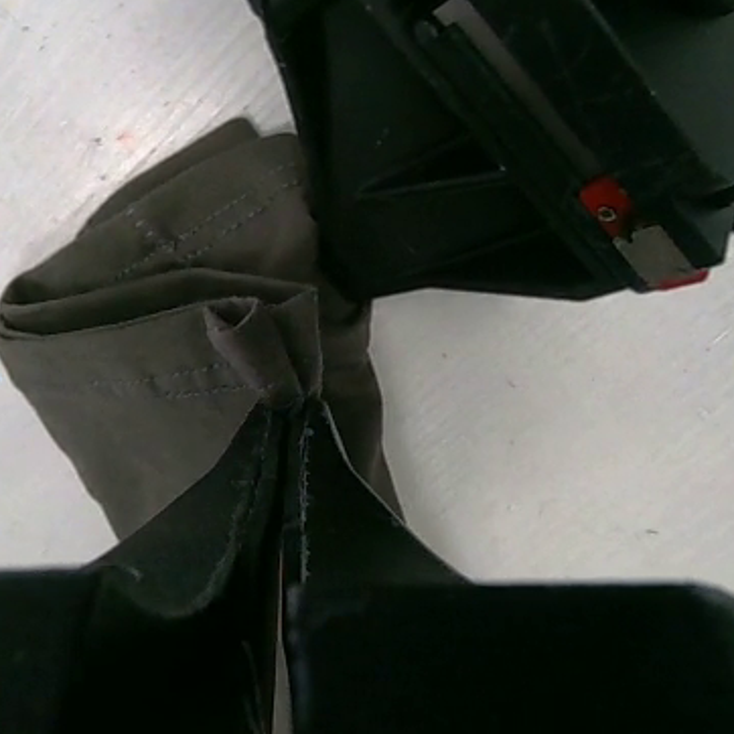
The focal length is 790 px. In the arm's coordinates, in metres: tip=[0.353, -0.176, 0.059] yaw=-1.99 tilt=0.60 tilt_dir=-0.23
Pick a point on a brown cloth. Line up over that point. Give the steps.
Brown cloth: pixel (189, 307)
Spot straight below the gripper: (308, 382)
Error right in the image ≈ -0.027 m
Error up in the image ≈ 0.013 m
Image right, in the arm's axes = (cos(yaw), sin(yaw)) = (cos(-1.99), sin(-1.99)) = (-0.407, -0.913)
Image up, in the arm's axes = (-sin(yaw), cos(yaw)) = (0.913, -0.407)
Move = error right · image right + error up · image up = -0.027 · (-0.407, -0.913) + 0.013 · (0.913, -0.407) = (0.023, 0.019) m
New position = tip + move = (0.353, -0.176) + (0.023, 0.019) = (0.376, -0.157) m
Length of the move = √(0.023² + 0.019²) = 0.030 m
Lined up already (within 0.02 m)? 0.030 ≥ 0.02, so no
